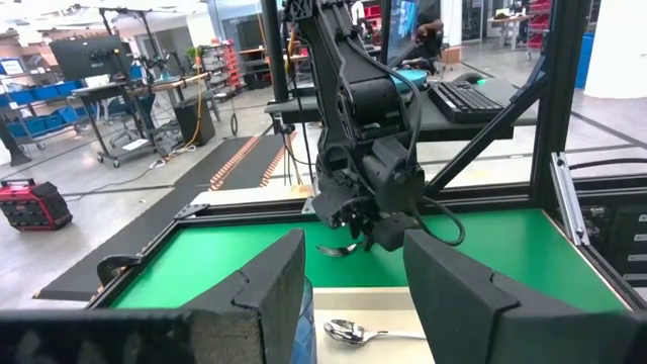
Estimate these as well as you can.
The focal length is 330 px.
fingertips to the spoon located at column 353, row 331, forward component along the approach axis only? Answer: To be level with the spoon located at column 353, row 331, the gripper must still advance 21.4 cm.
